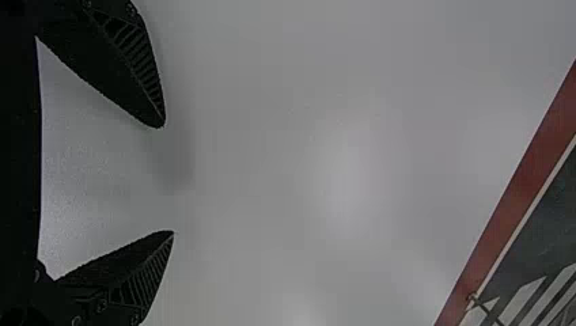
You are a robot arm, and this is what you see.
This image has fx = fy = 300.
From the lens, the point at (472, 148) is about 0.295 m away.
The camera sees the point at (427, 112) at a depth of 0.245 m.
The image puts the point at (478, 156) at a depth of 0.308 m.
